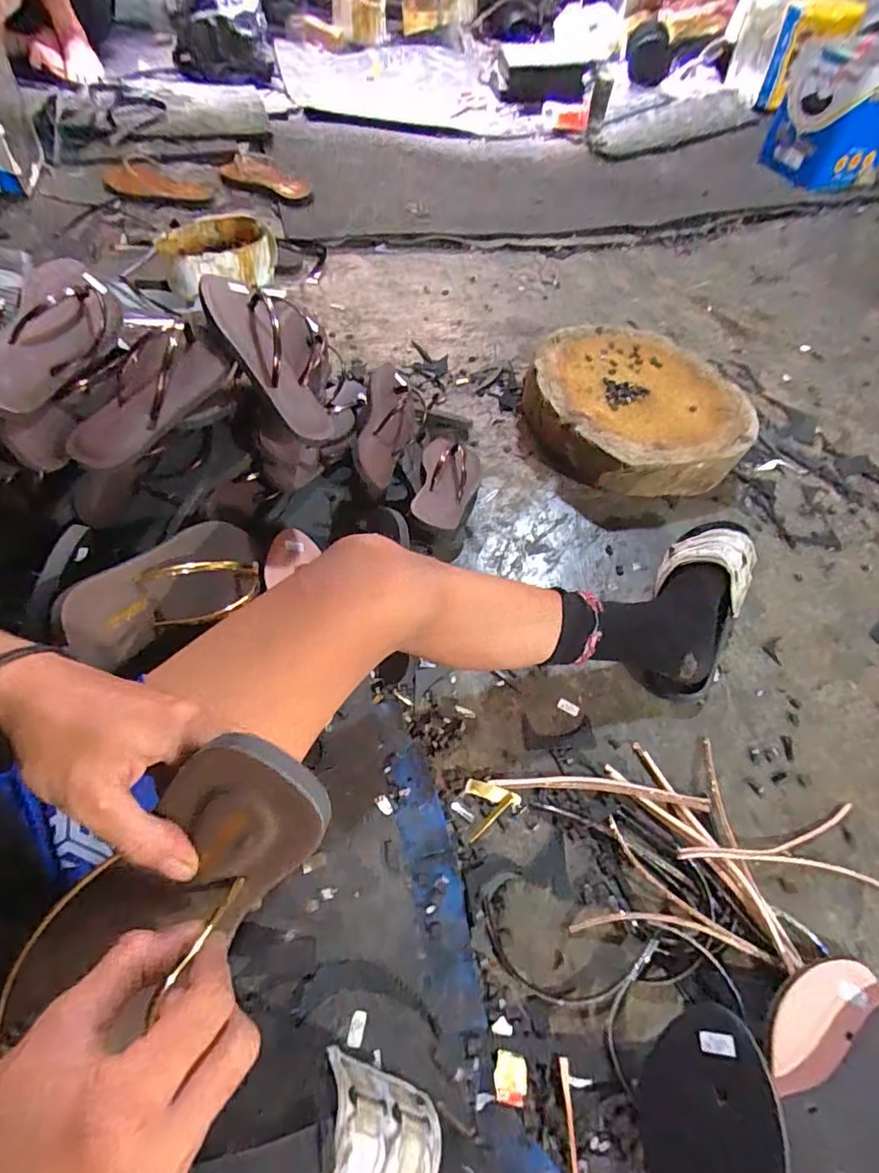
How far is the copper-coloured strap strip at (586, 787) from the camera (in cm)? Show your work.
Edge pixels: (491, 780), (709, 801)
True size ≈ 23.3 cm
Apparent size = √((709 − 491)² + (801 − 780)²) = 219 px
Focal length ≈ 530 px
Depth = focal length × true size ÷ apparent size = 530 × 23.3 ÷ 219 = 56.4 cm
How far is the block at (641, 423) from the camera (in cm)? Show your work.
Edge pixels: (522, 412), (756, 412)
True size ≈ 38.8 cm
Apparent size = 756 − 522 = 234 px
Depth = focal length × true size ÷ apparent size = 530 × 38.8 ÷ 234 = 87.9 cm
